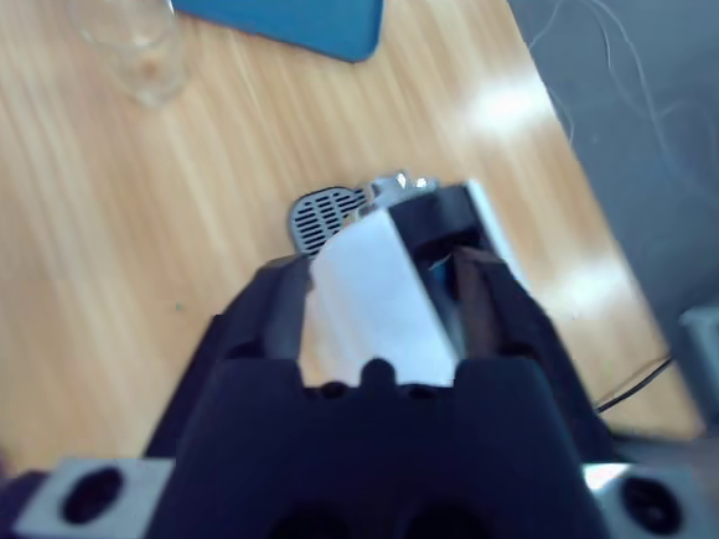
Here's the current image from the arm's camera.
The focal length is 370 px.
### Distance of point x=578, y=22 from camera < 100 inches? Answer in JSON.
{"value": true}

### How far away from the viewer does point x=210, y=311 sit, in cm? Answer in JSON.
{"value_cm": 35.2}

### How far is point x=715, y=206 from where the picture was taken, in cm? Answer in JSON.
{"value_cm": 163.4}

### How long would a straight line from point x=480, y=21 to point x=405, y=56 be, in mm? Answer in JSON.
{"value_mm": 132}

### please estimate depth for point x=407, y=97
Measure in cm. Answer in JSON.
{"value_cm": 44.1}

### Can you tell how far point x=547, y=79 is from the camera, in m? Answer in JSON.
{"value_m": 1.523}

